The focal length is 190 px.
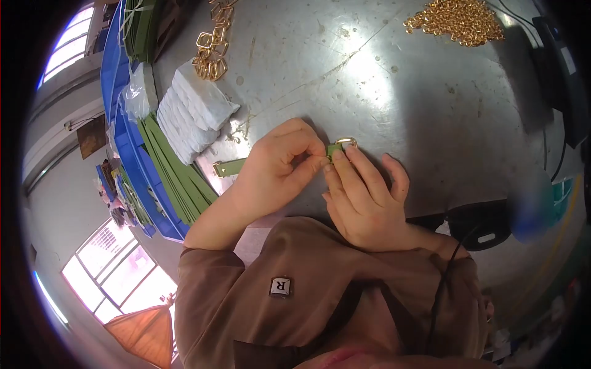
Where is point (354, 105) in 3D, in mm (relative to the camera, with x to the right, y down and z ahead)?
(49, -91, 204)

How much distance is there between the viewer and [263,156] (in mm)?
190

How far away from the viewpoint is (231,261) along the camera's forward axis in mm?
257

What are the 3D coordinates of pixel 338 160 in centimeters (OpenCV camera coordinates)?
(3.1, -2.7, 22.5)

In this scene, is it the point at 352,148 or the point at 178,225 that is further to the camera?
the point at 178,225

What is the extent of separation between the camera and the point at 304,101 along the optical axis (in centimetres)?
22.5

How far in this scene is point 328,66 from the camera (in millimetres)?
190

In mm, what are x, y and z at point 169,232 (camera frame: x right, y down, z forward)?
(-651, 224, 655)

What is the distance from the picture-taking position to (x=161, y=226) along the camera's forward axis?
64.1 cm

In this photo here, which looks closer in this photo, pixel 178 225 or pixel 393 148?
pixel 393 148

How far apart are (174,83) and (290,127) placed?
0.256 meters

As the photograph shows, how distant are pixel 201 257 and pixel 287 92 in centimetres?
28.2

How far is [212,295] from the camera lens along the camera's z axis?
184 millimetres

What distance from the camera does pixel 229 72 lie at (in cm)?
23.8

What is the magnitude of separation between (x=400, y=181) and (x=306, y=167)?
11.0cm

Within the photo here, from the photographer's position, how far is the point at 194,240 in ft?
0.855

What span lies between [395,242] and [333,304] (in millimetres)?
117

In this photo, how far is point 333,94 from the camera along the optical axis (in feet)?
0.675

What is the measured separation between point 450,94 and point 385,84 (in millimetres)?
78

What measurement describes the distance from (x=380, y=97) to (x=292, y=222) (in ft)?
0.730
